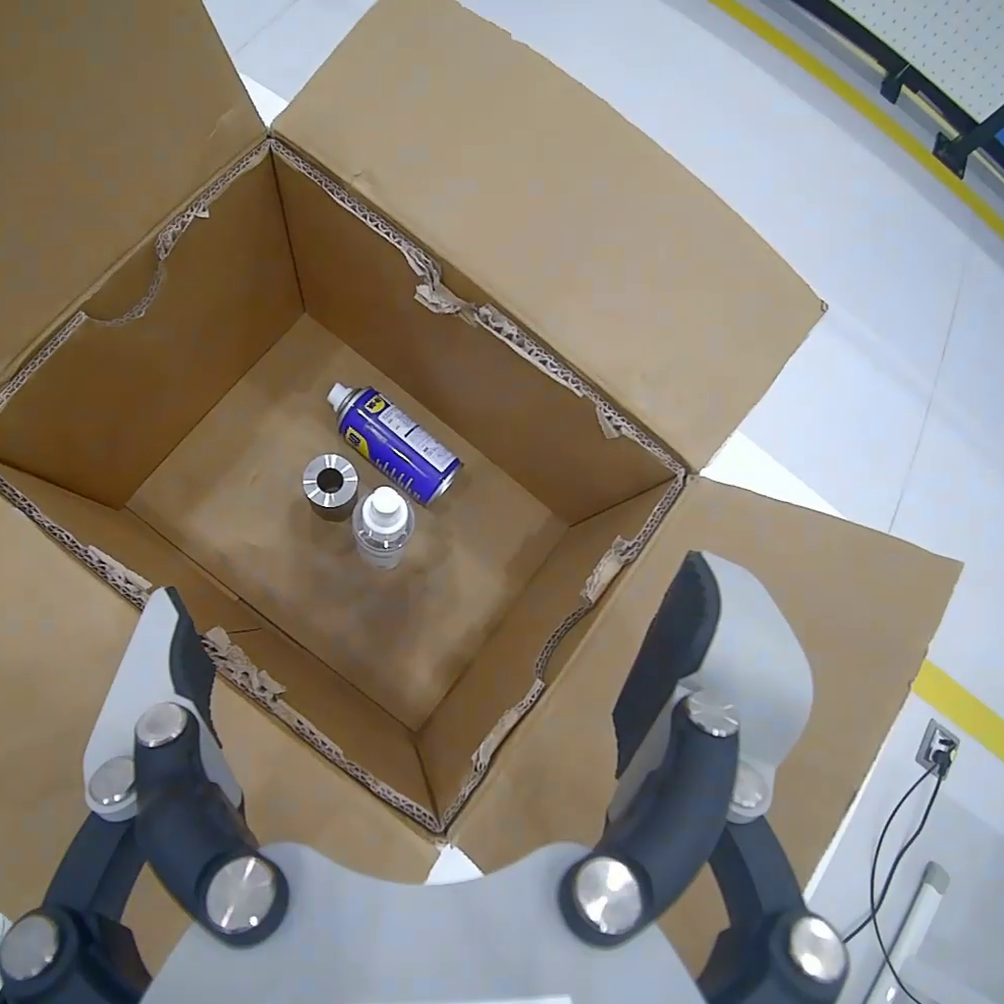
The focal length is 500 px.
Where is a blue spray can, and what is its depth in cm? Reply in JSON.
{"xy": [396, 440], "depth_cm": 36.1}
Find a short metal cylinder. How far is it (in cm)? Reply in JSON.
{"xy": [330, 486], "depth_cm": 36.1}
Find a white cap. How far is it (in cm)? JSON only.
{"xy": [384, 526], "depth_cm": 28.2}
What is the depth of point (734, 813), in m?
0.076
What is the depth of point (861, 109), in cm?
144.1
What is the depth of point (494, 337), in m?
0.277
